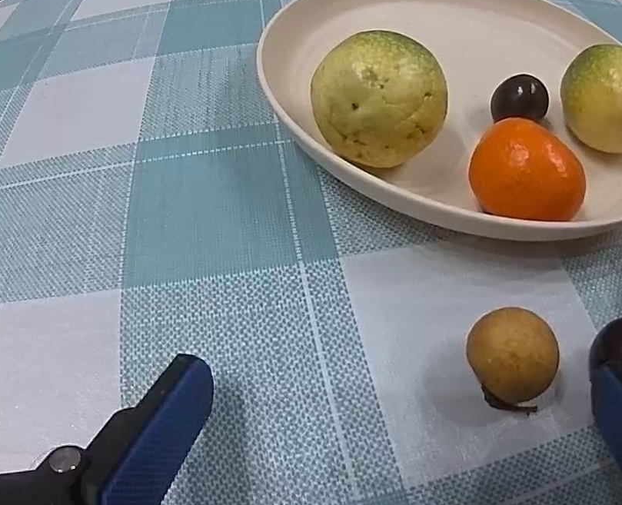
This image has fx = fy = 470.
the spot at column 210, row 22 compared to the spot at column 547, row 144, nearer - The spot at column 547, row 144.
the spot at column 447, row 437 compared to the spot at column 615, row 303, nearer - The spot at column 447, row 437.
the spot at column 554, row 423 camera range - 14.5 cm.
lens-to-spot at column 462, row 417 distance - 14.9 cm.
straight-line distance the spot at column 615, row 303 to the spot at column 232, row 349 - 15.8 cm.
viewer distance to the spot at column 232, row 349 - 16.8 cm.
